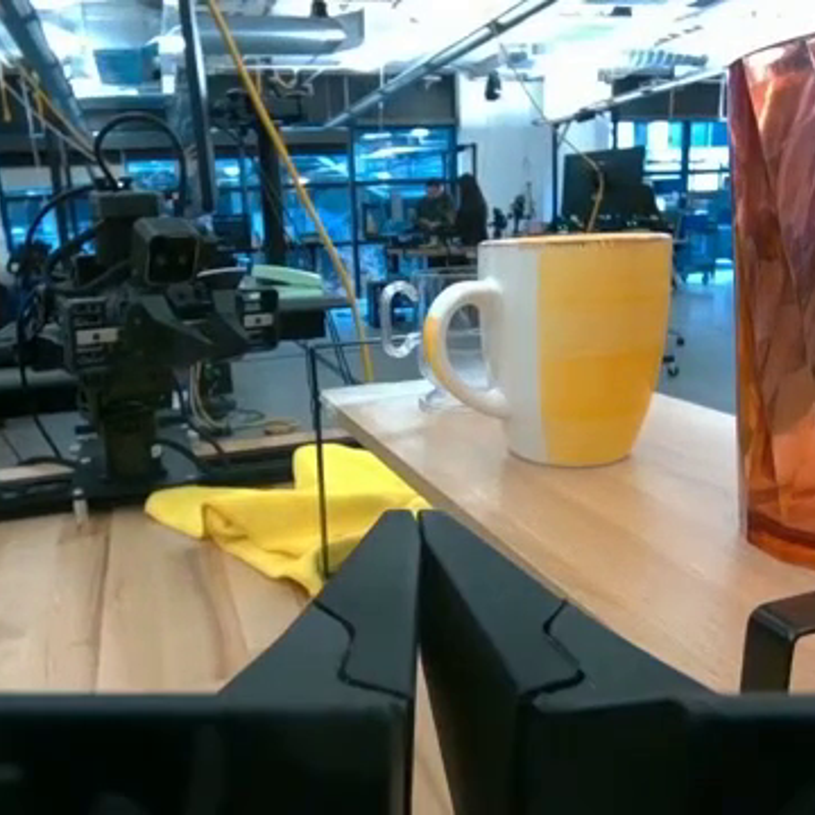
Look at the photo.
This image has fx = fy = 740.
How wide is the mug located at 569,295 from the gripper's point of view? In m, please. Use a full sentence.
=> The true width of the mug located at 569,295 is 0.103 m.
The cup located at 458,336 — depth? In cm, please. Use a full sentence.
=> From where the picture was taken, the cup located at 458,336 is about 35.3 cm away.
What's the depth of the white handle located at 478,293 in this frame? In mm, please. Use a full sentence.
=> The estimated depth of the white handle located at 478,293 from the camera is 325 mm.
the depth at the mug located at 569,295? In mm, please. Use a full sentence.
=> In camera coordinates, the mug located at 569,295 has a depth of 302 mm.
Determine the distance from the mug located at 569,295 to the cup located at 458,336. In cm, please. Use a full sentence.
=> Measured in 3D, the distance from the mug located at 569,295 to the cup located at 458,336 is 6.4 cm.
